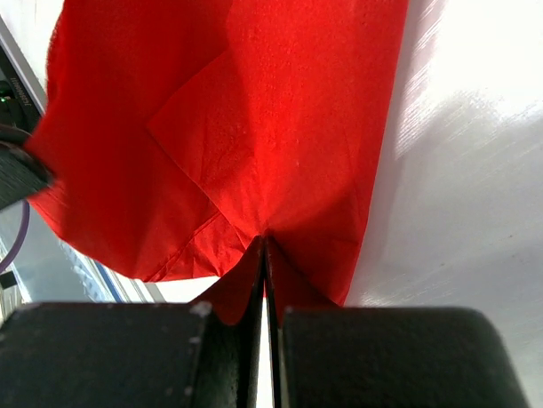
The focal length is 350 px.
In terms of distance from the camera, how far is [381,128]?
9.9cm

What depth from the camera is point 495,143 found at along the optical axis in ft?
0.283

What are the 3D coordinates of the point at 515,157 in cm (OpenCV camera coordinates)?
(6.0, -1.1, 8.4)

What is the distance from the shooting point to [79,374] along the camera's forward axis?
0.029 metres

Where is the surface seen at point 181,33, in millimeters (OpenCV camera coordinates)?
(-29, -56, 113)

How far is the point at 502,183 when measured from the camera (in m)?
0.088

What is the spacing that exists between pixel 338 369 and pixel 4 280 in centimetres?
80.0

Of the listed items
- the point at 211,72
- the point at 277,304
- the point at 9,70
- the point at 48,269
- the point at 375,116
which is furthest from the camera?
the point at 48,269

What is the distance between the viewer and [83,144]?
9.7 cm

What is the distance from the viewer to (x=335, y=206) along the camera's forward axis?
0.113m

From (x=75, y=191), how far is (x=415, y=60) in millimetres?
101

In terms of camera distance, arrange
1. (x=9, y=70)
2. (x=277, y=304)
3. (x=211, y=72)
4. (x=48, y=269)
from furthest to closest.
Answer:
(x=48, y=269), (x=9, y=70), (x=211, y=72), (x=277, y=304)

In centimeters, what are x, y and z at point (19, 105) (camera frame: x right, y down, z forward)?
(-22.2, -8.7, 30.2)

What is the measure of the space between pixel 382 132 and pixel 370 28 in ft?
0.092

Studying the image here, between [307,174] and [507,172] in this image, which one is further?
[307,174]

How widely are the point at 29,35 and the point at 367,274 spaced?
30.3 centimetres

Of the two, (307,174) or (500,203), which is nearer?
(500,203)

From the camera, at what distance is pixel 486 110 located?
85 millimetres

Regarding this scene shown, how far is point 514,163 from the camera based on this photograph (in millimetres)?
85

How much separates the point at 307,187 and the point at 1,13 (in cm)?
33.4

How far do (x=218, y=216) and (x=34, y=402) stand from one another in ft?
0.402

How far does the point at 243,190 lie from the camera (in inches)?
5.33

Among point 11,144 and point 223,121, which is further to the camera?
point 223,121
